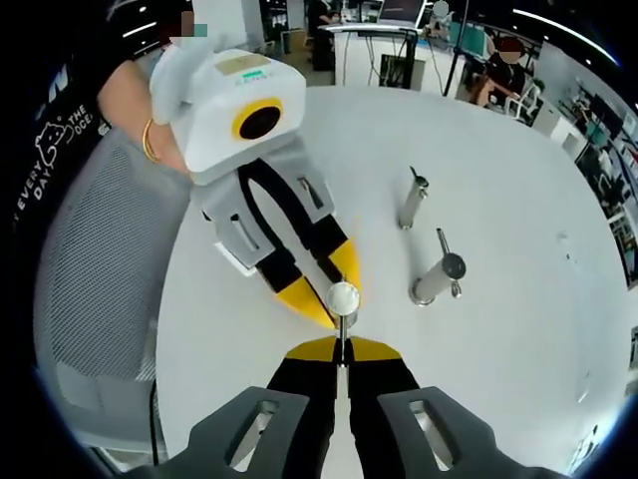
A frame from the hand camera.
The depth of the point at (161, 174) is 22 cm.
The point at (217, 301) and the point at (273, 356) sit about 8 cm from each other.
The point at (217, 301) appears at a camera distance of 18 cm.
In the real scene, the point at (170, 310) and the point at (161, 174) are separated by 20 cm, point to point.
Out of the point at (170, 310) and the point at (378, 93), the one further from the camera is the point at (378, 93).
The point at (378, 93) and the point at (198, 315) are 52 cm apart.
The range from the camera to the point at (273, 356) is 15 cm.
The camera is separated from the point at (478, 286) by 18 cm.
